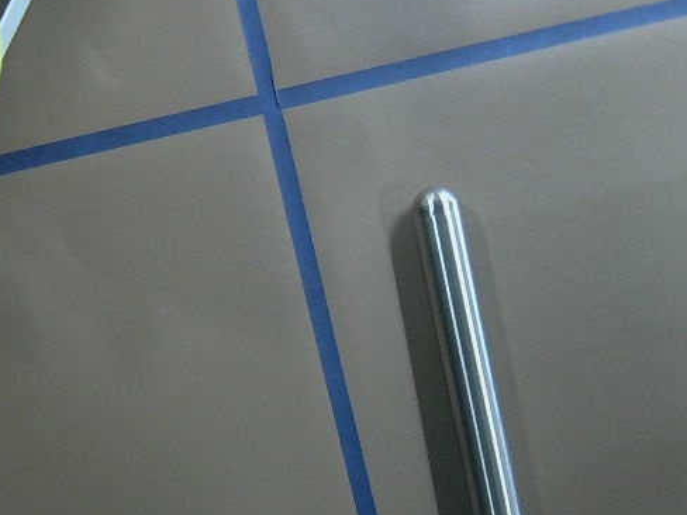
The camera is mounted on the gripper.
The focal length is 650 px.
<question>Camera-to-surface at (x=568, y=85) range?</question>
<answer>33.3 centimetres</answer>
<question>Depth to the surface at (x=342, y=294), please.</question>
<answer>32.6 centimetres</answer>
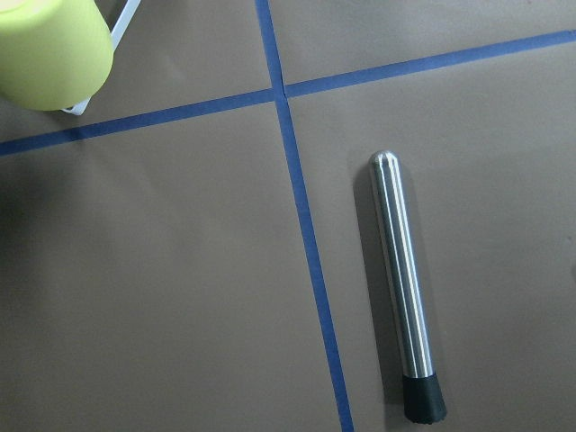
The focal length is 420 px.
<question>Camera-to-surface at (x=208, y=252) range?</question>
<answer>32.7 centimetres</answer>
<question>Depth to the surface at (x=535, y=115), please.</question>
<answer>32.8 centimetres</answer>
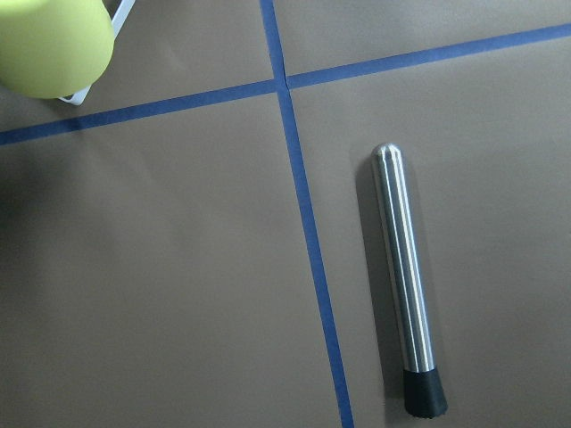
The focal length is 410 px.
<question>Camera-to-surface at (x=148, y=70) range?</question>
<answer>31.0 centimetres</answer>
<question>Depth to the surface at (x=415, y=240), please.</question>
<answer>31.5 centimetres</answer>
